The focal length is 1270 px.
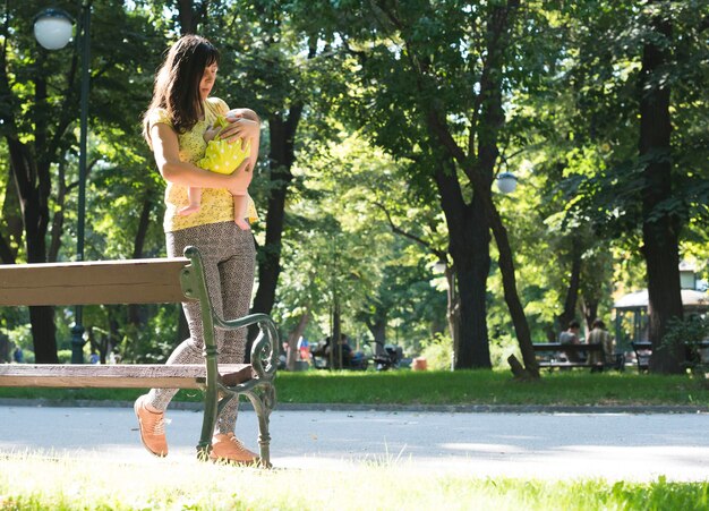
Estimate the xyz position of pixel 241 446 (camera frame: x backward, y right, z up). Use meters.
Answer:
(-6.48, -0.58, -0.98)

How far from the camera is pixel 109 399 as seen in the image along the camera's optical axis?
16.0 meters

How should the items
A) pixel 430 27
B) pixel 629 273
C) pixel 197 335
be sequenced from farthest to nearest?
pixel 629 273, pixel 430 27, pixel 197 335

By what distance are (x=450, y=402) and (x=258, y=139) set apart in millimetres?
9217

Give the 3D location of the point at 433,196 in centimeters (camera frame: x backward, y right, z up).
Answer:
(-2447, 152, 114)

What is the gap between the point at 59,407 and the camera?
52.5ft

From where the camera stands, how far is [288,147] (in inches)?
1105

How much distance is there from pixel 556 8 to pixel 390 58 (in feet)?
8.29

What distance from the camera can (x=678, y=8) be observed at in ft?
70.6

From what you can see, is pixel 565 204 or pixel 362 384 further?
pixel 565 204

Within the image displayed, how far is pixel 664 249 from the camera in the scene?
2358cm

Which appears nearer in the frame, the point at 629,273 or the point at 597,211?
the point at 597,211

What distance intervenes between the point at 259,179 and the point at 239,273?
18.2 m

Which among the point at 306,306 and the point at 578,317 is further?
the point at 578,317

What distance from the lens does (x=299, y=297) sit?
50812 mm

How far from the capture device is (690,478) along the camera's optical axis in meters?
7.03

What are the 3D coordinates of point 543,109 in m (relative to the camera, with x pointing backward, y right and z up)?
(-25.75, 3.83, 2.97)

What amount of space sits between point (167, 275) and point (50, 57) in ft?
64.4

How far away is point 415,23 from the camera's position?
17.1 m

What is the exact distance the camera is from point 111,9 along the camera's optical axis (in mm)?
24203

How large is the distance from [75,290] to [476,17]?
483 inches

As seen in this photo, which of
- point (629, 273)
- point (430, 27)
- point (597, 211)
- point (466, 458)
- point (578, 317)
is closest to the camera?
point (466, 458)

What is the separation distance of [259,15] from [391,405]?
9212 mm
